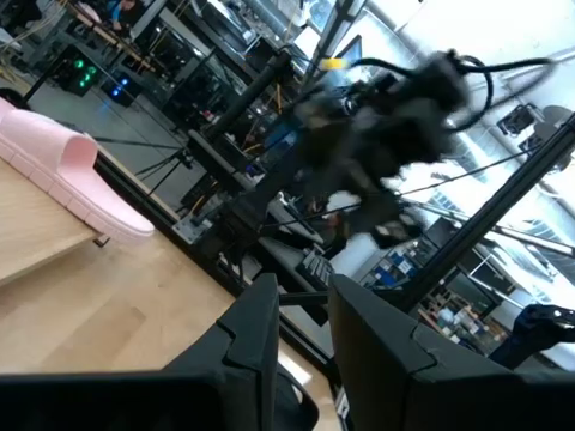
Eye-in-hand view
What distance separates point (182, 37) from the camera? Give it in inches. roughly 168.8 in
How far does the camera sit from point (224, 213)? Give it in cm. roughly 76.0 cm
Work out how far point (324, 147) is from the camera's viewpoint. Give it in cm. roughly 35.8 cm
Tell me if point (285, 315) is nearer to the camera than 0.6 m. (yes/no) no
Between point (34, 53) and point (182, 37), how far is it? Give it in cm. roughly 151.6 cm
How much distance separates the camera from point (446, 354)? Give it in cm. roughly 6.4 cm
